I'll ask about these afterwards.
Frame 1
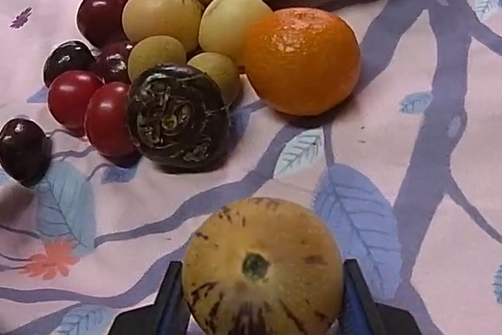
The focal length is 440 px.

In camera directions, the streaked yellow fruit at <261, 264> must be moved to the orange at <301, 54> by 1.4cm to the right, 6.4cm up and 6.1cm forward.
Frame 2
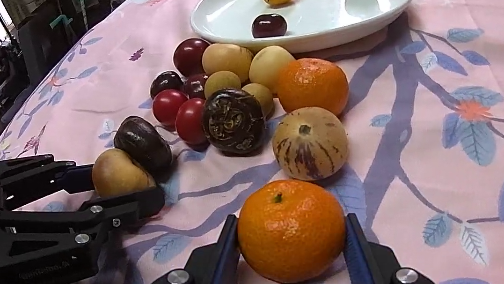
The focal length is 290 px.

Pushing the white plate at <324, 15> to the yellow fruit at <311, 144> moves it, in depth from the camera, closer
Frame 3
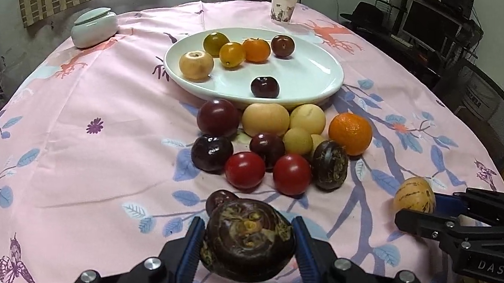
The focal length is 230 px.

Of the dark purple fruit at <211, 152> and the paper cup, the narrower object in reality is the dark purple fruit.
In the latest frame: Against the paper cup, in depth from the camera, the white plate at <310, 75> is closer.
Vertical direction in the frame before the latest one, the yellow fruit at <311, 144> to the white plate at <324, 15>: up.
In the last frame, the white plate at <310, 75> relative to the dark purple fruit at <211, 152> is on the right.
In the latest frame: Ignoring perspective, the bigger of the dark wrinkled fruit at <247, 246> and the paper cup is the paper cup.
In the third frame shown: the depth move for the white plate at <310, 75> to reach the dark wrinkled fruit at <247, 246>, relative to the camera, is closer
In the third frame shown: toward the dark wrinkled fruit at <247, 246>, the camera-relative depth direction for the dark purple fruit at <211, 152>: closer
